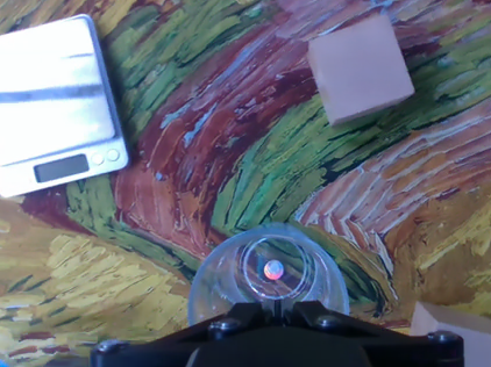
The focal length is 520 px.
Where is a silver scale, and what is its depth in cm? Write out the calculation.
Location: (36, 67)
Edges: (27, 29), (65, 181)
Span in pixels = sqrt((65 - 27)^2 + (181 - 29)^2) = 157 px
Actual span: about 12.4 cm
Distance from the camera = focal length * actual span / span in pixels = 520 * 12.4 / 157 = 41.1 cm
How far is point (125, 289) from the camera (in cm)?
42.3
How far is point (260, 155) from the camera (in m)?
0.423
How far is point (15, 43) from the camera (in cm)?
41.6
